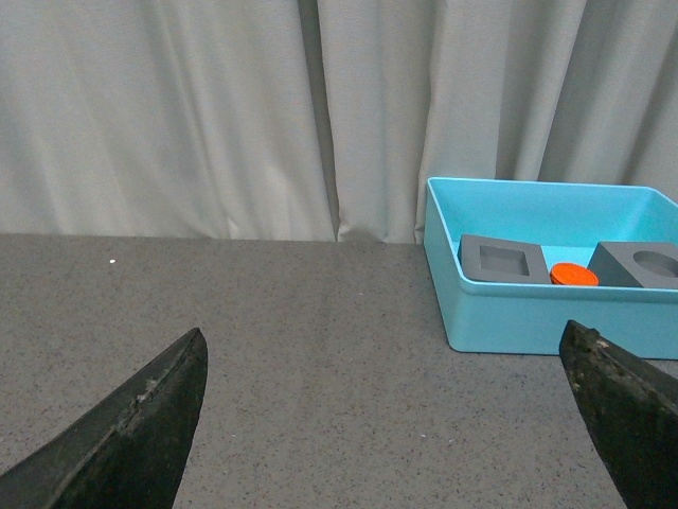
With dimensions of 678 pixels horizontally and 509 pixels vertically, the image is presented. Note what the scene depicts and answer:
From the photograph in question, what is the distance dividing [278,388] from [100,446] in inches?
14.42

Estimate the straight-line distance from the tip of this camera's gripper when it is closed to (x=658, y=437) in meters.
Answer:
0.055

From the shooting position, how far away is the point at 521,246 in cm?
48.7

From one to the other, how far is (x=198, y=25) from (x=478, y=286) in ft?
1.392

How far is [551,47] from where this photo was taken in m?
0.492

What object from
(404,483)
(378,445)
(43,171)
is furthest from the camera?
(43,171)

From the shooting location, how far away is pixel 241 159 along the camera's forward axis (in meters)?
0.580

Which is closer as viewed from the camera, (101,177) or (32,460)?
(32,460)

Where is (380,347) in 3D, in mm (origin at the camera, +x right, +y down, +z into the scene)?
(46, 94, 464)

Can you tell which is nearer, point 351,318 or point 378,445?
point 378,445

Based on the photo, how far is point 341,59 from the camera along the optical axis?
0.481m

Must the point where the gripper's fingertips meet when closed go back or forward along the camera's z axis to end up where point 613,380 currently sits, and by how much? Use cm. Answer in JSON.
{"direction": "back", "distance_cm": 2.0}

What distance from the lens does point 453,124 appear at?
21.25 inches

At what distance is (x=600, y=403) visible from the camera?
8.6cm

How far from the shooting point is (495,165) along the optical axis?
1.908 feet

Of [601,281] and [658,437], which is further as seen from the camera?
[601,281]

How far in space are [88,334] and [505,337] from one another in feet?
1.495

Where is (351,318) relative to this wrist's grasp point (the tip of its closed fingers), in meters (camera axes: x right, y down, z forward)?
(0.005, 0.050, 0.401)

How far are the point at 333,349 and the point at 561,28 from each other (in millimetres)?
445

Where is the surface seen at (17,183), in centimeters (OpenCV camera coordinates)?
(-45.9, -11.0, 59.8)

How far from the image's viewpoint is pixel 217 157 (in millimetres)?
572

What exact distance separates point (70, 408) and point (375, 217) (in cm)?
42.7

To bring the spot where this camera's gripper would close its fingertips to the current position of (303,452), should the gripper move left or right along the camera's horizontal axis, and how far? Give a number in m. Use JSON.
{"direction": "left", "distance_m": 0.040}

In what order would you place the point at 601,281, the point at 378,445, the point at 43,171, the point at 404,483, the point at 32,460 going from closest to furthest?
1. the point at 32,460
2. the point at 404,483
3. the point at 378,445
4. the point at 601,281
5. the point at 43,171

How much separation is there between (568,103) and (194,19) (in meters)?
0.480

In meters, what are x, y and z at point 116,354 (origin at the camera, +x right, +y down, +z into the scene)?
(-0.236, 0.099, 0.446)

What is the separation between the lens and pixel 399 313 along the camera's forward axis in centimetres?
51.2
